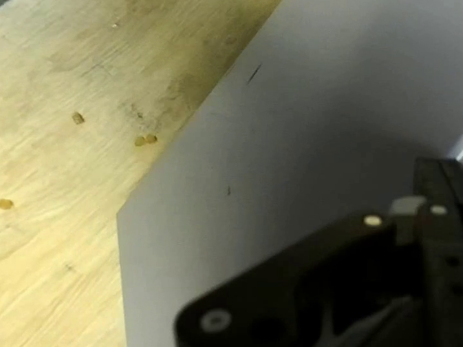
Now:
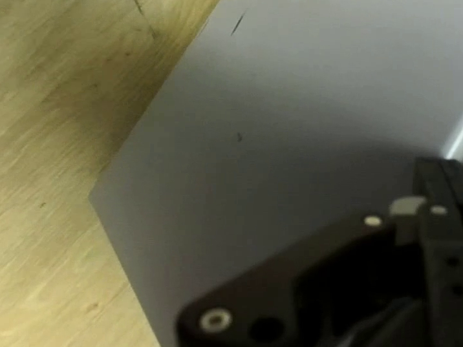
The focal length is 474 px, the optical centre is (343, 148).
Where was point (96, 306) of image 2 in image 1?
hidden
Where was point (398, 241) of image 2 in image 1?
on the gripper
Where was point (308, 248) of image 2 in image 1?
on the gripper
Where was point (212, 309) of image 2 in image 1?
on the gripper
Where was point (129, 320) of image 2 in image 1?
out of view
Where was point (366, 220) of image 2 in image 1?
on the gripper
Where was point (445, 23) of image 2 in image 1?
out of view
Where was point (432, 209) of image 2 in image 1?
on the gripper
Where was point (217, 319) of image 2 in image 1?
on the gripper
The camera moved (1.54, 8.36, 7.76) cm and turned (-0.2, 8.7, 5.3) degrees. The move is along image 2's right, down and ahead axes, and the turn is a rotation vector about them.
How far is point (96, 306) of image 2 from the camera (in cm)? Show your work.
Same point in image 1: hidden, so can't triangulate
Depth by eye ≈ 43.7 cm
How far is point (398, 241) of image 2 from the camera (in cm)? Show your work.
Same point in image 1: it moves with the camera, so can't triangulate
Depth by eye ≈ 11.9 cm
